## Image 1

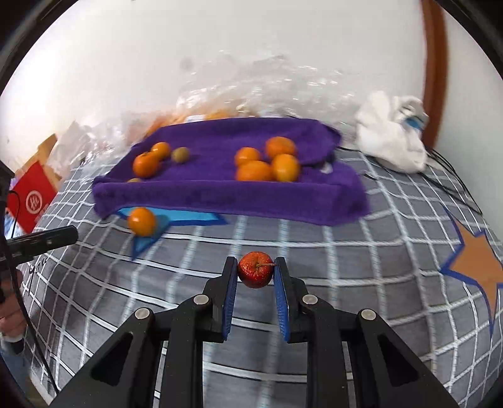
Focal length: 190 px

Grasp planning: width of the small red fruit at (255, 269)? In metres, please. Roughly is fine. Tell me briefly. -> 0.02 meters wide.
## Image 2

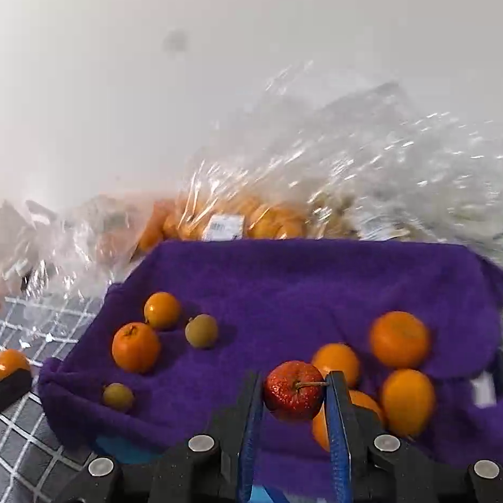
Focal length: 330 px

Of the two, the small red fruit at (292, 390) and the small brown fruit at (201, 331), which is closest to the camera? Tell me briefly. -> Looks like the small red fruit.
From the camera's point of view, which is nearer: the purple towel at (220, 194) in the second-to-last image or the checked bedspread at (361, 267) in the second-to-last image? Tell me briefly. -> The checked bedspread.
